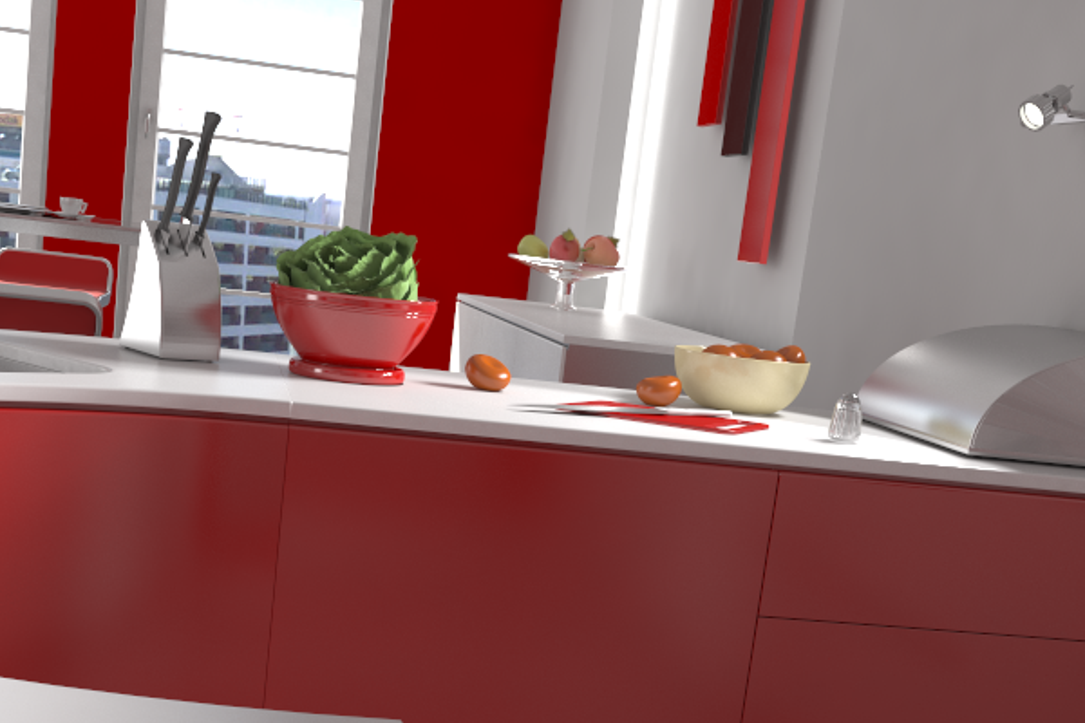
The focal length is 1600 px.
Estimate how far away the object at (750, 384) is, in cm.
240.1
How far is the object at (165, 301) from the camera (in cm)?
219.9
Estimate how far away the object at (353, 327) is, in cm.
218.8
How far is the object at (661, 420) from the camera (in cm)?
215.1
